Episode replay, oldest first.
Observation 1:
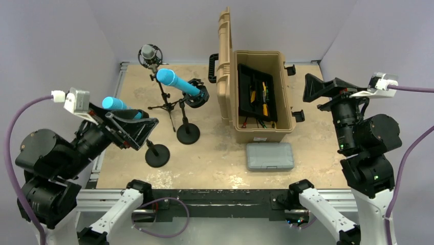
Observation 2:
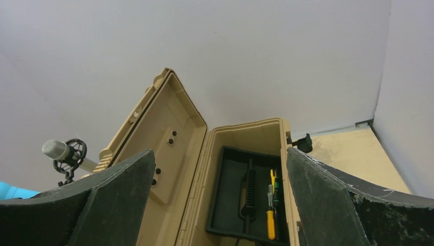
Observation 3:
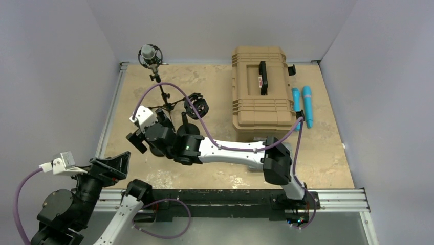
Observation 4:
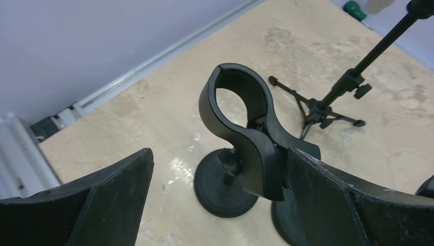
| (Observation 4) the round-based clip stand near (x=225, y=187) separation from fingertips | 8.3 in |
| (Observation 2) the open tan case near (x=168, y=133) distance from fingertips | 16.7 in |
